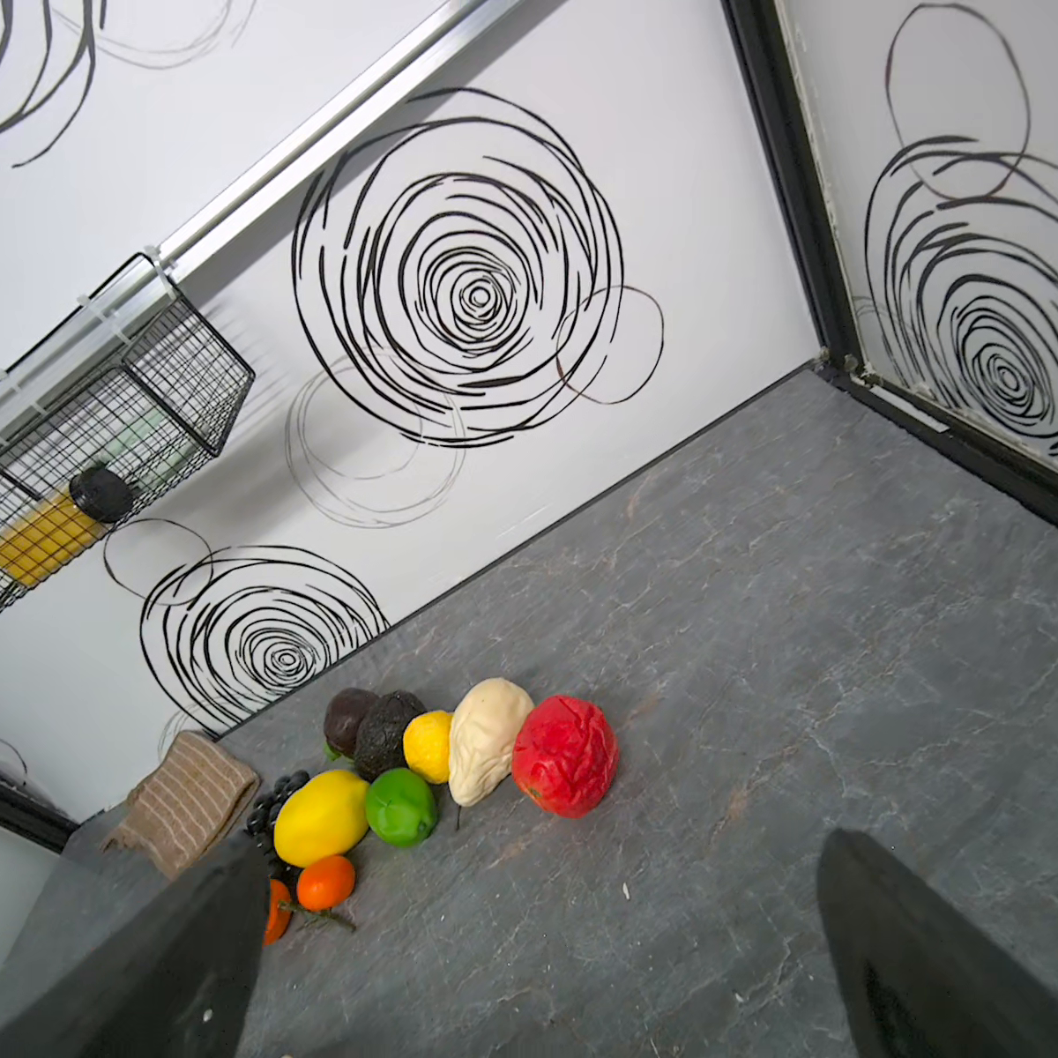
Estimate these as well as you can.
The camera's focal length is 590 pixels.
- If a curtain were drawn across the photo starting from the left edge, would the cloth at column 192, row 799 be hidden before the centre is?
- yes
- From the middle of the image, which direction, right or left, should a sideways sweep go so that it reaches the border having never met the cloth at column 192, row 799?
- right
